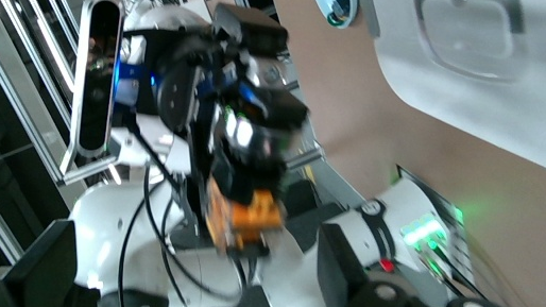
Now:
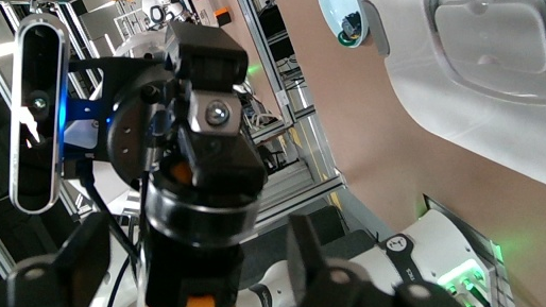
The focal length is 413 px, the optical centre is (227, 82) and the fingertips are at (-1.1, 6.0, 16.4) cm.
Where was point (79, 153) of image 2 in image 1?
[124, 108]
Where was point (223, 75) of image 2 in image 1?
[271, 46]
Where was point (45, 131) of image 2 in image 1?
[103, 87]
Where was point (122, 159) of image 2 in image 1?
[170, 112]
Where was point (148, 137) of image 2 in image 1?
[200, 93]
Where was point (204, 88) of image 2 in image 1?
[258, 55]
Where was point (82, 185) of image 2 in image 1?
[130, 133]
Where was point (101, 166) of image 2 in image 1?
[142, 119]
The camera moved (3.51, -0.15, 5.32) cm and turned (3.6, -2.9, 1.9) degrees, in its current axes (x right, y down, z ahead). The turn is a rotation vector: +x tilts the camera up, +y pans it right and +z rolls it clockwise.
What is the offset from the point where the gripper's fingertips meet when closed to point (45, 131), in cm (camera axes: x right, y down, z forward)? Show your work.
In image 1: (103, 87)
Lens distortion: small
With the camera's turn undone = (103, 87) rotated by (-3.6, 2.9, -1.9) degrees = (126, 116)
Shift in x = 126 - 45 = 81 px
Pixels from centre = 126 - 227 = -101 px
Depth = (focal length · move right - pixels from centre · move ahead) / shift = (413 · 3.51 - (-101) · 5.32) / 81 = (1449.63 - (-537.32)) / 81 = 1986.95 / 81 = 24.5 cm
Right of the camera ≈ -11.0 cm
Down from the camera ≈ 2.9 cm
From the fingertips = (right, down, depth) - fingertips = (-11.0, 2.9, 24.5) - (-1.1, 6.0, 16.4) = (-9.9, -3.1, 8.1) cm
Between the fingers? no
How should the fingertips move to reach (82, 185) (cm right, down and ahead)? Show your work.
In image 1: (130, 133)
Lens distortion: small
With the camera's turn undone = (130, 133) rotated by (-3.6, 2.9, -1.9) degrees = (153, 162)
Shift in x = 153 - 82 = 71 px
Pixels from centre = 153 - 227 = -74 px
Depth = (focal length · move right - pixels from centre · move ahead) / shift = (413 · 3.51 - (-74) · 5.32) / 71 = (1449.63 - (-393.68)) / 71 = 1843.31 / 71 = 26.0 cm
Right of the camera = (x - centre x) · depth / focal length = (82 - 227) · 26.0 / 413 = -9.1 cm
Down from the camera = (y - centre y) · depth / focal length = (185 - 82) · 26.0 / 413 = 6.5 cm
From the fingertips = (right, down, depth) - fingertips = (-9.1, 6.5, 26.0) - (-1.1, 6.0, 16.4) = (-8.0, 0.5, 9.6) cm
Between the fingers? no
